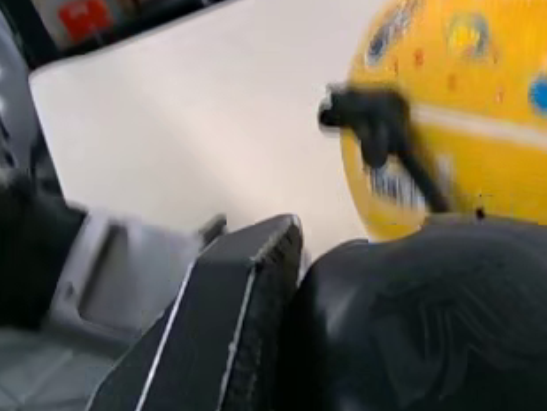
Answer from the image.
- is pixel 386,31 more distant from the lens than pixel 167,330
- yes
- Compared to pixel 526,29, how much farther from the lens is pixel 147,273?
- Roughly 6.6 cm farther from the camera.
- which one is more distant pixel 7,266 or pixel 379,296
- That would be pixel 7,266.
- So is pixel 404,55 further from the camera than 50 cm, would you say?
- no
